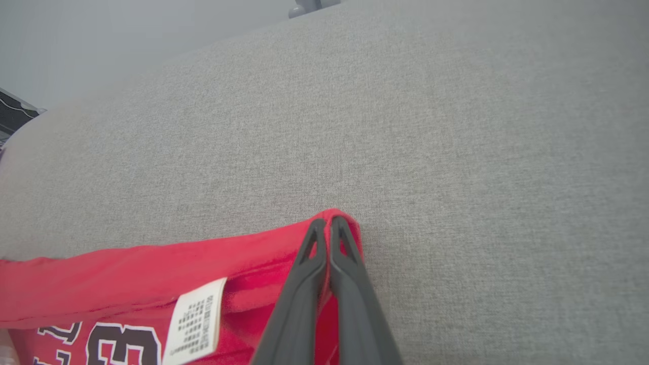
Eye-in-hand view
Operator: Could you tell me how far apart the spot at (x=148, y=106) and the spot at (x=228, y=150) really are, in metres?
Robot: 0.160
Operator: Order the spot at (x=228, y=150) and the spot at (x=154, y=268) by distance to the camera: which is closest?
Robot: spot at (x=154, y=268)
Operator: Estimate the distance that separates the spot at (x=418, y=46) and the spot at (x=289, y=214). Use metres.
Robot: 0.169
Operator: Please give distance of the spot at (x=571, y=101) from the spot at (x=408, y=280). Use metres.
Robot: 0.148
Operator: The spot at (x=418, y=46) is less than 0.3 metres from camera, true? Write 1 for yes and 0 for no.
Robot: 1
